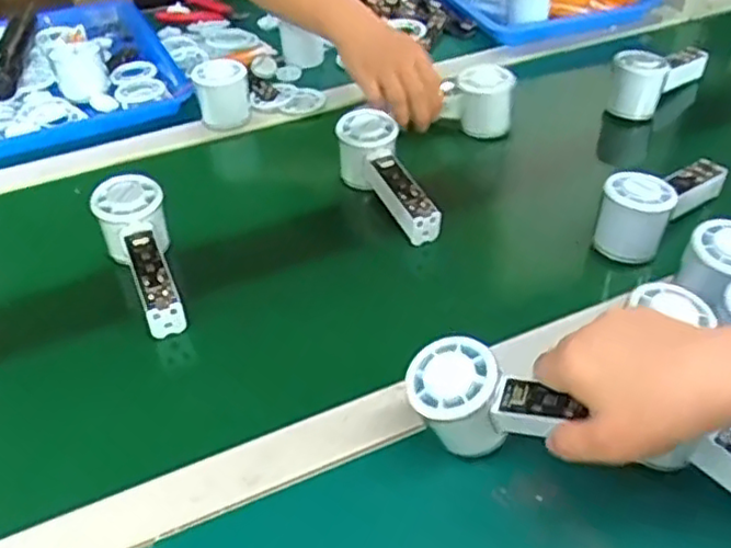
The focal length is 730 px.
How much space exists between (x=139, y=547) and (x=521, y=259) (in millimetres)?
578

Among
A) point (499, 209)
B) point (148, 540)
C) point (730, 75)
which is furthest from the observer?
point (730, 75)

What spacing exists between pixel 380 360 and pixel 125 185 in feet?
0.874

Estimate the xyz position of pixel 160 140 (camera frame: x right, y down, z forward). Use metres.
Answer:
(-0.219, -0.142, 0.782)

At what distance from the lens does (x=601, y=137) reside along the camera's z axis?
32.38 inches

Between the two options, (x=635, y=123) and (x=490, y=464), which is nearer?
(x=490, y=464)

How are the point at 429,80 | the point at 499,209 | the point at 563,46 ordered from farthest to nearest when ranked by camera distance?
the point at 563,46
the point at 499,209
the point at 429,80

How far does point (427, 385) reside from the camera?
448 mm

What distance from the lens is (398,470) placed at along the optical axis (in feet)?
1.545

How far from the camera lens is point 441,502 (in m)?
0.467

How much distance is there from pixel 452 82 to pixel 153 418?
459 millimetres

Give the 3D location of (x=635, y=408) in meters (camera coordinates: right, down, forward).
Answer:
(0.137, 0.068, 0.370)

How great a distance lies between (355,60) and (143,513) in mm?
505

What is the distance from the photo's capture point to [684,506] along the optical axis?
440 millimetres

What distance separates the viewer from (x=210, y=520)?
44.8cm

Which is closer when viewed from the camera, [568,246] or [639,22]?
[568,246]

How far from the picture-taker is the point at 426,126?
781mm

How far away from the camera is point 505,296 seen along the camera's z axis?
35.23 inches

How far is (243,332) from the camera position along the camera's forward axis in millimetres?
678

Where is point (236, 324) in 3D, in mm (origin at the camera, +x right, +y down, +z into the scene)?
(-120, 47, 677)

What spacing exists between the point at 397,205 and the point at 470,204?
0.217 metres

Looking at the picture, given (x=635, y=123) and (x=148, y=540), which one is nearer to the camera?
(x=148, y=540)

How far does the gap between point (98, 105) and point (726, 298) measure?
0.666 metres
